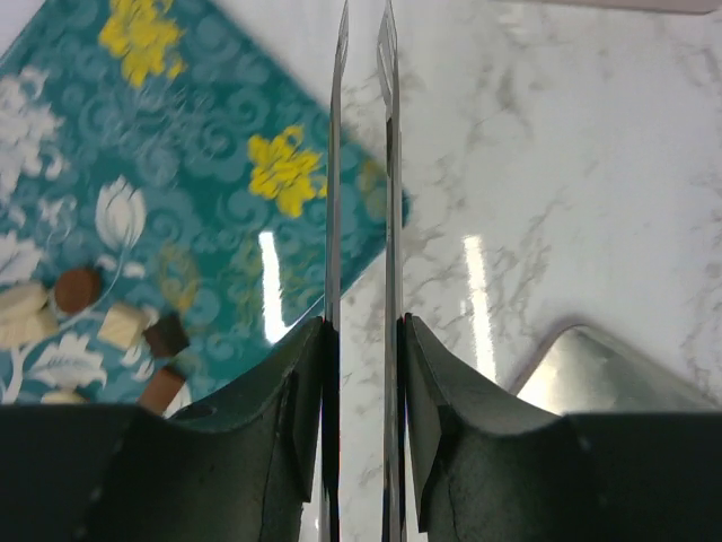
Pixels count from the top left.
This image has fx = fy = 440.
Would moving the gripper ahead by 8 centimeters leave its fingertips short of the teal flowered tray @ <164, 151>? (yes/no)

yes

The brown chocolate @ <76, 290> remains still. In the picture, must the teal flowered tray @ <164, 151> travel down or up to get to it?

down

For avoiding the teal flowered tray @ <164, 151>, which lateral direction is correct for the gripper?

right

